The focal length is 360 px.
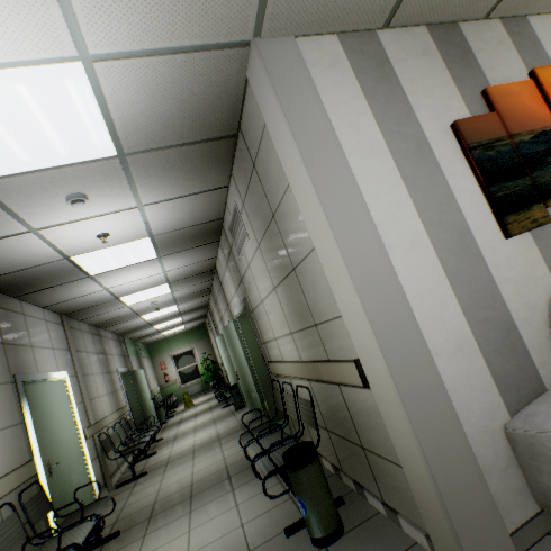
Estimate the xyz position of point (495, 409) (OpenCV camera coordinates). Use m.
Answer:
(1.28, 0.77, 2.03)

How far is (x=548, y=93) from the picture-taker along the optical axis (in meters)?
2.66

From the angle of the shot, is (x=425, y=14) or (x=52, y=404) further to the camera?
(x=52, y=404)

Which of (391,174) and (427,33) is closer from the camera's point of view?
(391,174)

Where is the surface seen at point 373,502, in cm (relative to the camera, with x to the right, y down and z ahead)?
(78, 176, 282)

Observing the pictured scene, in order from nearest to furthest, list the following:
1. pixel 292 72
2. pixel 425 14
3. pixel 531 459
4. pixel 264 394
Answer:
1. pixel 531 459
2. pixel 292 72
3. pixel 425 14
4. pixel 264 394

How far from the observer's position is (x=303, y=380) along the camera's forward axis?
3806 millimetres

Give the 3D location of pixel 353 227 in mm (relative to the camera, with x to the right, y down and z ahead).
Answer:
(466, -285, 2082)

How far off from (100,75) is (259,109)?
1.01 meters

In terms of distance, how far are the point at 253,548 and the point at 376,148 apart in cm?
320

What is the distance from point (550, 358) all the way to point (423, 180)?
4.55 feet

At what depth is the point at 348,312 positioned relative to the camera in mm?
2157

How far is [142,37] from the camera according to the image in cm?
200

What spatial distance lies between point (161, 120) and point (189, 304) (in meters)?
8.99

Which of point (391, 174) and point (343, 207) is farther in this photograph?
point (391, 174)

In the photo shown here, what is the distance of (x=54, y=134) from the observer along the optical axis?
2502 millimetres

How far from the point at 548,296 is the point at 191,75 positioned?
2.79m

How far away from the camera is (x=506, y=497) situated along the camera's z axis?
1927 millimetres

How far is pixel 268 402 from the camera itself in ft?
22.2

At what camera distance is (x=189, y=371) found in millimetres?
18923

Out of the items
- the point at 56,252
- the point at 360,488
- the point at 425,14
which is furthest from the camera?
the point at 56,252

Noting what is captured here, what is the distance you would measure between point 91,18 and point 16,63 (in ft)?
1.60

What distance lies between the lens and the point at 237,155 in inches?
138
